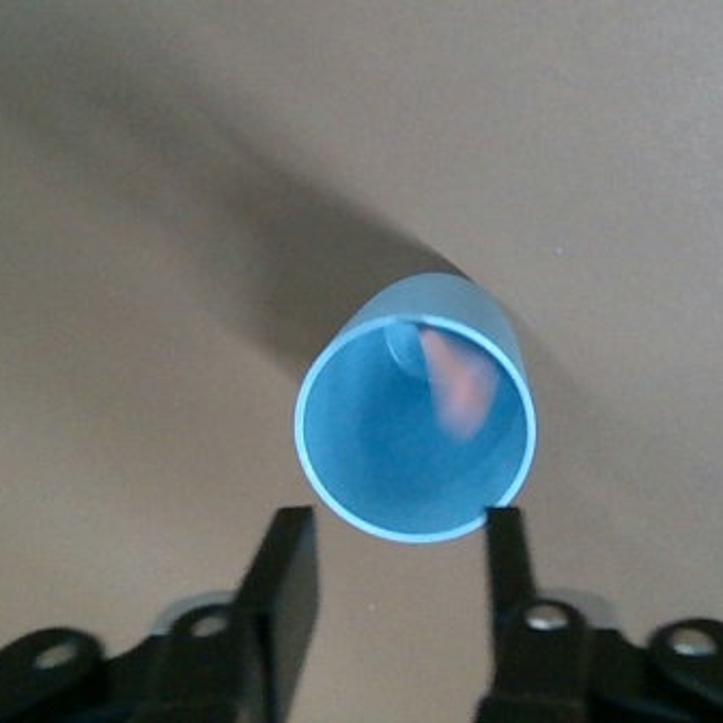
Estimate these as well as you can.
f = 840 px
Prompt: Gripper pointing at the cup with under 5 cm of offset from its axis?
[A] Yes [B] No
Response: A

